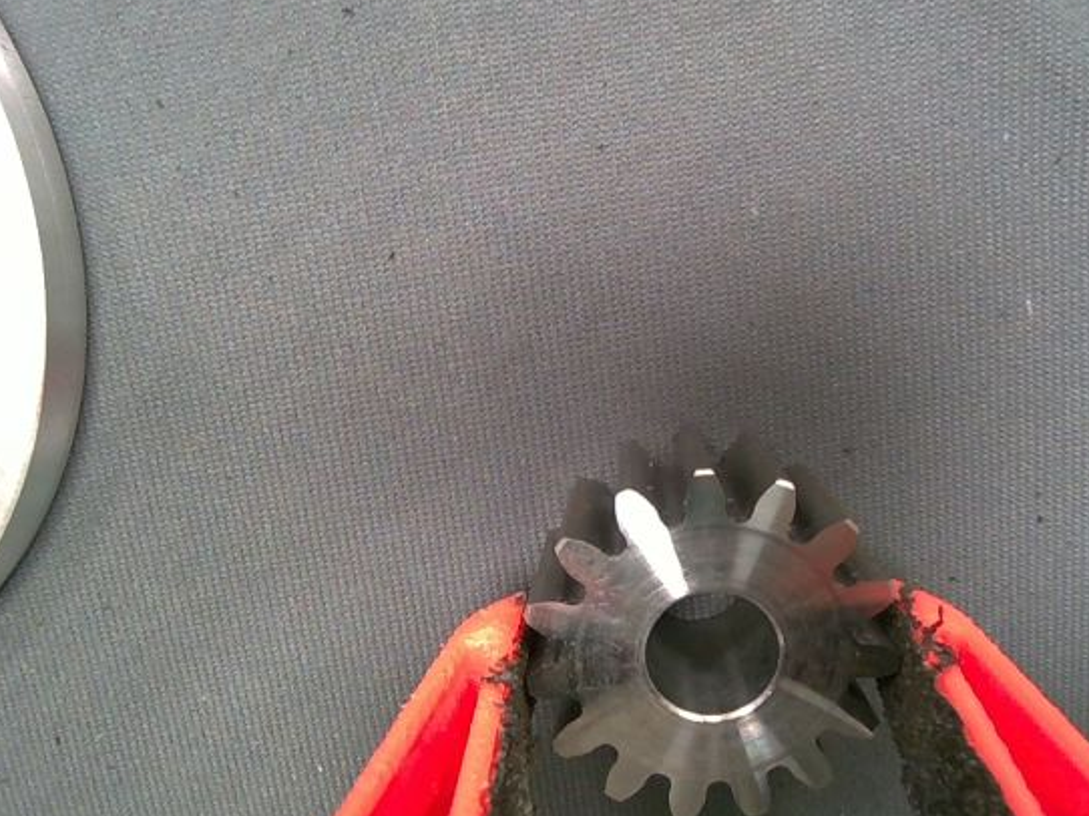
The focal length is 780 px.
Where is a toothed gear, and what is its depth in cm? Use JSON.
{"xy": [714, 648], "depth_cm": 9.3}
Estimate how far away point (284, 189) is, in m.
0.098
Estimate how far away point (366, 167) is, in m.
0.098
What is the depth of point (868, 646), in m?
0.085
